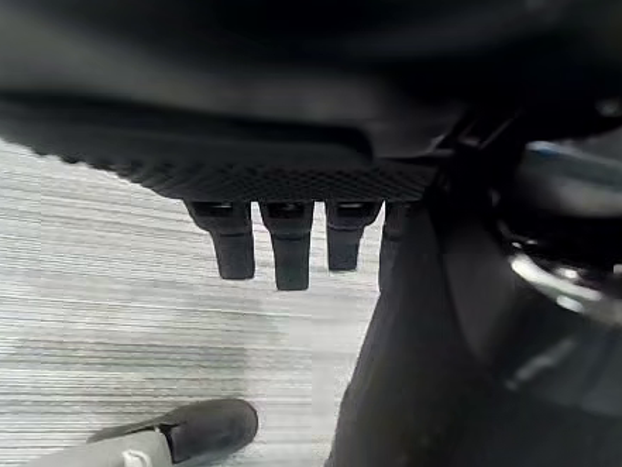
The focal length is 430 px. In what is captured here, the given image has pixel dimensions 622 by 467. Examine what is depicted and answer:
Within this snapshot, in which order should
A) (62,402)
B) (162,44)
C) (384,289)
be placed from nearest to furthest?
(162,44) → (384,289) → (62,402)

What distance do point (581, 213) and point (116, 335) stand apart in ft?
1.842

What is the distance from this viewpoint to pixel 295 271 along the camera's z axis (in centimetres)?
18.1

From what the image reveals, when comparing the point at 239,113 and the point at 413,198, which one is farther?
the point at 413,198

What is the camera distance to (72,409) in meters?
0.510

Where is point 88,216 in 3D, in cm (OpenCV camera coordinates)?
(-27.8, -2.0, 55.0)

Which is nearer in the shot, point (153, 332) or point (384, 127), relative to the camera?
point (384, 127)

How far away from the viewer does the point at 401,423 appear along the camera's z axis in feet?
0.212

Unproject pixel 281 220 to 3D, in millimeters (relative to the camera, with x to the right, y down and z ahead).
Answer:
(-9, -4, 136)

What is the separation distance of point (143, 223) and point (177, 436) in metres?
0.263

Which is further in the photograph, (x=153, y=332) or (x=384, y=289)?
(x=153, y=332)

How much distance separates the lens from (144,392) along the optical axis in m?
0.525

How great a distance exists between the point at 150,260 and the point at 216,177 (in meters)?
0.511

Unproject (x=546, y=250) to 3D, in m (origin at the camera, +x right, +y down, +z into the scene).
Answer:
(0.033, 0.002, 0.059)

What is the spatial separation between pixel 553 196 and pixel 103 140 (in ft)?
0.210

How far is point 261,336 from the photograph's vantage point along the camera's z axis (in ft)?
1.868

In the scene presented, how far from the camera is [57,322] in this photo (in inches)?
20.45

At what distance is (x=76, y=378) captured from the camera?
0.514 metres

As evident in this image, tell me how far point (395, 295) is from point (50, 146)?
0.057m

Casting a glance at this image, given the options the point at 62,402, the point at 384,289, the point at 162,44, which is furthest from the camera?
the point at 62,402

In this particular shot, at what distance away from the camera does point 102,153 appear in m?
0.067

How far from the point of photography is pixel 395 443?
6.6 centimetres
